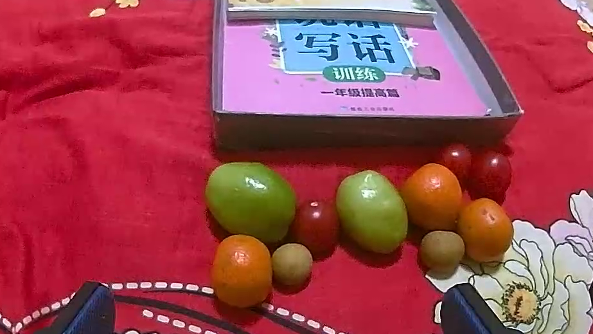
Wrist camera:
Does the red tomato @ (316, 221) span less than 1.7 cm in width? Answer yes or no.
no
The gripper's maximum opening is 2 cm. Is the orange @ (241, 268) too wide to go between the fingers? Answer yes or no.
yes
